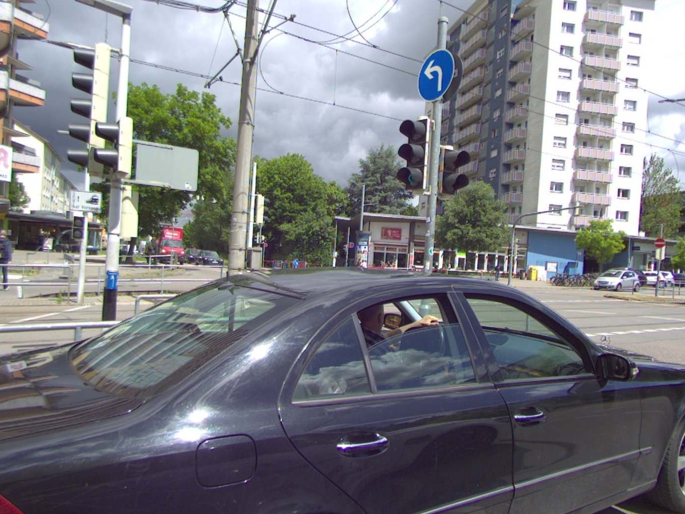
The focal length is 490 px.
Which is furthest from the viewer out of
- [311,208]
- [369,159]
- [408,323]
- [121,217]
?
[369,159]

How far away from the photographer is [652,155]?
272ft

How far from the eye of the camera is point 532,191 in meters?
64.0

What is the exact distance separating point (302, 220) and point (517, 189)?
29681 mm

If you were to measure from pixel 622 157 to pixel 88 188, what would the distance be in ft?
228

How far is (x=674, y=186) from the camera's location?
8203 centimetres

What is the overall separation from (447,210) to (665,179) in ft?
177

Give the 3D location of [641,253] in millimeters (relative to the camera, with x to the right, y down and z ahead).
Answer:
(38120, -447, 65311)

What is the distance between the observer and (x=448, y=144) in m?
6.19

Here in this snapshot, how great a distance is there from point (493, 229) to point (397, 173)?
1712 inches

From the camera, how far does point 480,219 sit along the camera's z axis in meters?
47.0

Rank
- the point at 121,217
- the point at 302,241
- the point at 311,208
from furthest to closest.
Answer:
the point at 311,208
the point at 302,241
the point at 121,217

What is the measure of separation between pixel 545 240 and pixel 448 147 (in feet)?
192

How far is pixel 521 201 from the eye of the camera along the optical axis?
217 feet

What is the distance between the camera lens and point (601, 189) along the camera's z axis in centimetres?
6580

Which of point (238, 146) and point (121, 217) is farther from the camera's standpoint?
point (238, 146)

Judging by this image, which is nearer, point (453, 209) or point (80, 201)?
point (80, 201)

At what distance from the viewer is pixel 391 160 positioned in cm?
7737

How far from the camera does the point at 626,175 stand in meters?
66.0

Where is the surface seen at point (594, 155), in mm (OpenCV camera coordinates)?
(31871, -12345, 64375)

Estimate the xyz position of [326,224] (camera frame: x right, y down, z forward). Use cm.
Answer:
(-194, -369, 5712)

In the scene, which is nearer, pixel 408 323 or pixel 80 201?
pixel 408 323

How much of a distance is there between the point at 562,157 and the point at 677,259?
1714cm
